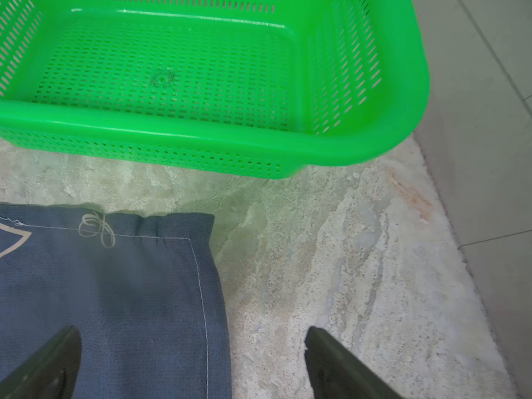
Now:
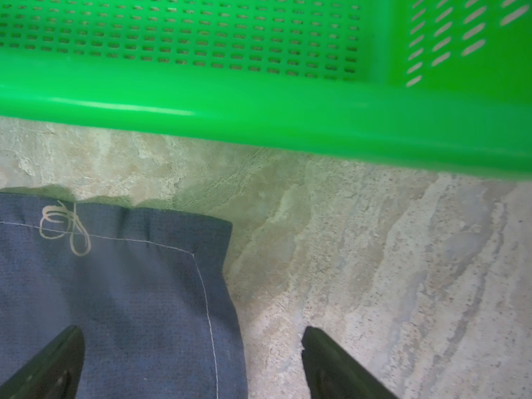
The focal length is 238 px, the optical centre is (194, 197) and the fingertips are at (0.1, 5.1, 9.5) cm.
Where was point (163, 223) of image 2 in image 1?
[169, 222]
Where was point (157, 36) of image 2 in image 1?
[165, 113]
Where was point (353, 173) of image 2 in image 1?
[292, 195]
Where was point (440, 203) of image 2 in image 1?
[347, 213]
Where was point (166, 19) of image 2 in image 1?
[171, 104]
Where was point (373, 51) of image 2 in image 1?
[296, 126]
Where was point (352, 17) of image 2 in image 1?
[282, 108]
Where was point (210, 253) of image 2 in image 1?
[201, 235]
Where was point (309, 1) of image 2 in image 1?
[257, 98]
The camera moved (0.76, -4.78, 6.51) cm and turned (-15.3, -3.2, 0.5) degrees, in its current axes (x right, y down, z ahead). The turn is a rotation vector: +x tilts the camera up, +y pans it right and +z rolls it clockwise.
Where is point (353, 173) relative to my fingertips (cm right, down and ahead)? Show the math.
Match in image 1: (292, 195)
Lens distortion: small
With the camera's turn undone = (292, 195) rotated by (15.3, 3.2, -0.5) degrees = (312, 128)
Disparity in y = 128 - 173 = -45 px
Pixels from centre = 128 - 197 = -69 px
Depth = (focal length * move down - pixels from centre * move ahead) / disparity = (238 * (-4.78) - (-69) * 6.51) / (-45) = (-1137.64 - (-449.19)) / (-45) = -688.45 / (-45) = 15.3 cm
Right of the camera = (x - centre x) * depth / focal length = (353 - 194) * 15.3 / 238 = 10.2 cm
Down from the camera = (y - centre y) * depth / focal length = (173 - 197) * 15.3 / 238 = -1.5 cm
Offset = (right, down, depth) - fingertips = (10.2, -1.5, 15.3) - (0.1, 5.1, 9.5) = (10.1, -6.6, 5.8) cm
Between the fingers? no
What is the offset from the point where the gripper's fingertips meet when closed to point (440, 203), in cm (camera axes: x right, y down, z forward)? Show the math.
Match in image 1: (347, 213)
Lens distortion: small
With the camera's turn undone = (347, 213) rotated by (15.3, 3.2, -0.5) degrees = (370, 147)
Disparity in x = 370 - 440 = -70 px
Pixels from centre = 370 - 194 = 176 px
Depth = (focal length * move right - pixels from centre * move ahead) / disparity = (238 * 0.76 - 176 * 6.51) / (-70) = (180.88 - 1145.76) / (-70) = -964.88 / (-70) = 13.8 cm
Right of the camera = (x - centre x) * depth / focal length = (440 - 194) * 13.8 / 238 = 14.3 cm
Down from the camera = (y - centre y) * depth / focal length = (203 - 197) * 13.8 / 238 = 0.3 cm
Offset = (right, down, depth) - fingertips = (14.3, 0.3, 13.8) - (0.1, 5.1, 9.5) = (14.2, -4.8, 4.3) cm
Between the fingers? no
